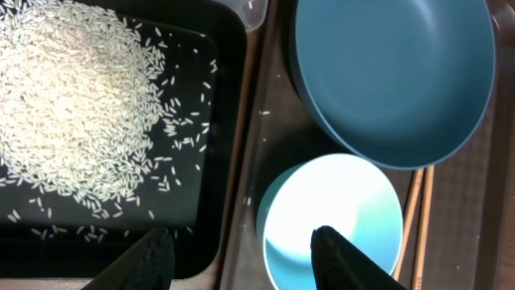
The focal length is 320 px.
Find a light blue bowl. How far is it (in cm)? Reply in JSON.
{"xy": [333, 192], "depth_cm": 28.5}
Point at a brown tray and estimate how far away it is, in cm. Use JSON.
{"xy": [287, 140], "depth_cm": 27.9}
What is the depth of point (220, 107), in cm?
25.6
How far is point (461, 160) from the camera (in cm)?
34.2
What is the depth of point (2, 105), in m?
0.213
